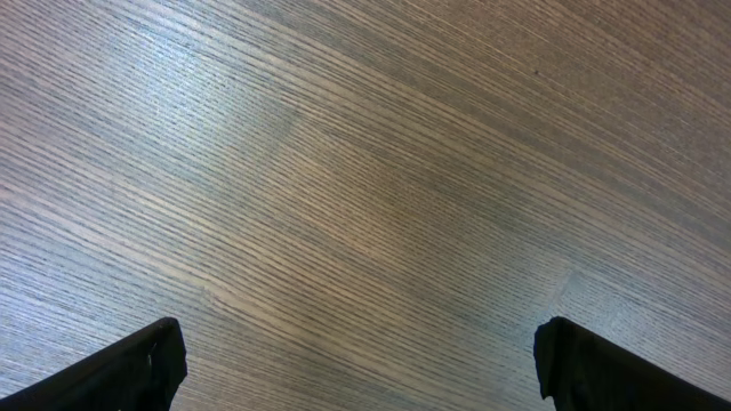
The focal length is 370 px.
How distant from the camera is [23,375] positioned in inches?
6.65

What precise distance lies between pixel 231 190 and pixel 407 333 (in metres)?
0.112

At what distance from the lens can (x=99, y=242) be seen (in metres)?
0.166

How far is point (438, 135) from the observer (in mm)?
179

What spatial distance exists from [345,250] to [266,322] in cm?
5.2

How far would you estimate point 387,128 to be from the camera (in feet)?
0.576

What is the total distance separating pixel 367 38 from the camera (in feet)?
0.556

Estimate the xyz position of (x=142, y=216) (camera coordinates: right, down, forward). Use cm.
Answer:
(-10.2, 0.4, 16.7)

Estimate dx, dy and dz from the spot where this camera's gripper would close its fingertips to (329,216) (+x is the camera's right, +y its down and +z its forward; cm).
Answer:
(-1.7, -2.9, 8.2)

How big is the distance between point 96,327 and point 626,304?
271mm

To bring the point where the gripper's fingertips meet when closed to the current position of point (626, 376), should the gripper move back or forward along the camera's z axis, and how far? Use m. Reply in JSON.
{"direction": "back", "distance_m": 0.028}

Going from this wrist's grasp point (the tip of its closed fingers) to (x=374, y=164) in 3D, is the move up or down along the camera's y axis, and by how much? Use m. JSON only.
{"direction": "up", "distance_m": 0.054}

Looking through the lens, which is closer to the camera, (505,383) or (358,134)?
(358,134)

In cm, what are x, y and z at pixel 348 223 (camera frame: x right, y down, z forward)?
(-0.9, 0.8, 17.9)

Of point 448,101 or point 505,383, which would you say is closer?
point 448,101

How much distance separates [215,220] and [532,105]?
16.3 cm

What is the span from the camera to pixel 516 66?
18.0 centimetres

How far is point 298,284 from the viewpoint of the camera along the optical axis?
0.589 ft

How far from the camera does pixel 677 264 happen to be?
0.204m

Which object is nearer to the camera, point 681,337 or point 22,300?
point 22,300

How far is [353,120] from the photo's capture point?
17.3cm

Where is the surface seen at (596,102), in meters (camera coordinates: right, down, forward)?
(0.117, -0.053, 0.187)

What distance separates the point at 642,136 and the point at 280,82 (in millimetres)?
186

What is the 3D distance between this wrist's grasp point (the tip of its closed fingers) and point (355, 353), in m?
0.101
